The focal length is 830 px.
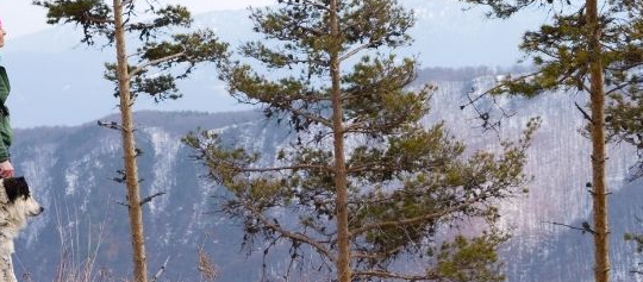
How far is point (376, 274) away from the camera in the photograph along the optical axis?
18240mm

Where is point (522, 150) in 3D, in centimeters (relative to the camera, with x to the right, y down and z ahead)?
(395, 17, 1701)

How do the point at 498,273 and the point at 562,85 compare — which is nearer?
the point at 562,85

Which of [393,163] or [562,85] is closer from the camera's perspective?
[562,85]

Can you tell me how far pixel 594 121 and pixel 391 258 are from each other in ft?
21.0

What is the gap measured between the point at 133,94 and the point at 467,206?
7414 millimetres

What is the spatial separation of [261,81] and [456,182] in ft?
15.0

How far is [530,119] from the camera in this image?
17407 millimetres

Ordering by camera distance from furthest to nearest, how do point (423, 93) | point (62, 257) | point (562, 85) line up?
point (423, 93) > point (562, 85) > point (62, 257)

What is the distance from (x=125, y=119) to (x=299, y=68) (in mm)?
4022

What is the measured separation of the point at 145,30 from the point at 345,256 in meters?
6.53

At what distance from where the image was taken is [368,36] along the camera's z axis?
18.0 metres

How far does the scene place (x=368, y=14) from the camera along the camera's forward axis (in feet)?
58.4

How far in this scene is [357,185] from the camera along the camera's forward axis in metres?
20.2

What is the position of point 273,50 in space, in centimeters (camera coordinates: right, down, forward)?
(-105, -196, 1786)

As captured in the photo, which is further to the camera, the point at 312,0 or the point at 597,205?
the point at 312,0

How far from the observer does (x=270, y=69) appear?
1859 centimetres

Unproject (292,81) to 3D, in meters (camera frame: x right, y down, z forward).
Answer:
(-0.63, -1.28, 17.72)

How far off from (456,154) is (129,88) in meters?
7.15

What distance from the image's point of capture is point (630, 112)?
1609 centimetres

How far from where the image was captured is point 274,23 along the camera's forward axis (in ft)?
58.0

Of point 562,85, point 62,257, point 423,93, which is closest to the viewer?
point 62,257

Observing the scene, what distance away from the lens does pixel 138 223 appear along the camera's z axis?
1734 cm
